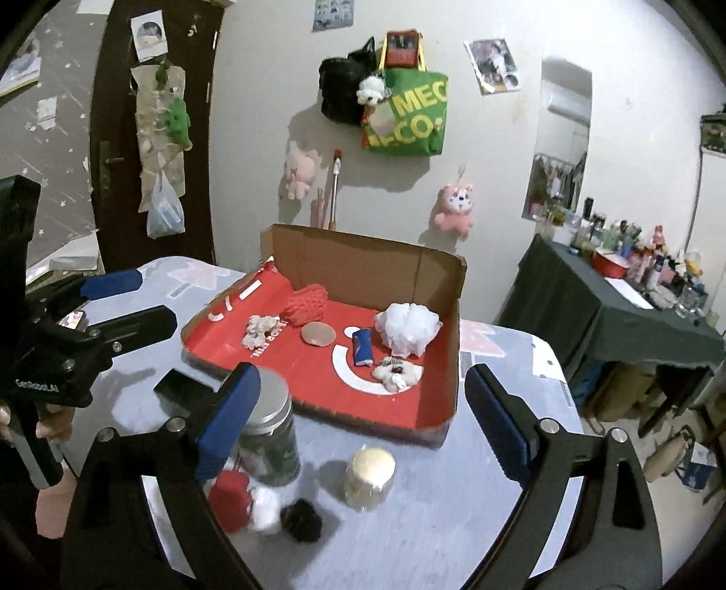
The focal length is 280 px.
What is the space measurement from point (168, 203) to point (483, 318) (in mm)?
1714

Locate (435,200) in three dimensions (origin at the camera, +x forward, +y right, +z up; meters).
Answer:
(1.227, 0.347, 0.412)

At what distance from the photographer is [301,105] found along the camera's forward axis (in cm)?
114.9

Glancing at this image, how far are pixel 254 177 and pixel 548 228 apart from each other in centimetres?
153.6

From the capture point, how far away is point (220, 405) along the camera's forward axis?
7.9cm

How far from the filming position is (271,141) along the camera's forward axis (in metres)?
1.271

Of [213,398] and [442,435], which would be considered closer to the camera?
[213,398]

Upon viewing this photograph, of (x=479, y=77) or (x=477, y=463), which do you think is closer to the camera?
(x=477, y=463)

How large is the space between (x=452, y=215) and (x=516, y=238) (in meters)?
0.365

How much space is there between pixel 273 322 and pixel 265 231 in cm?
18.0

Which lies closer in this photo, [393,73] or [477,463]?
[477,463]

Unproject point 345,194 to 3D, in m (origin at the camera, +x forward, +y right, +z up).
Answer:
(1.320, -0.074, 0.464)

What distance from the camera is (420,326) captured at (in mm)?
400

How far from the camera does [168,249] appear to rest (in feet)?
4.165

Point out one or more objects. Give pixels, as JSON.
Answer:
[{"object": "white mesh pouf", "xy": [407, 328]}]

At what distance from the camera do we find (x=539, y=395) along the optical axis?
0.347 metres

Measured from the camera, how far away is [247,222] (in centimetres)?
152.9

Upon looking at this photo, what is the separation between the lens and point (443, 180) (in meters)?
1.172
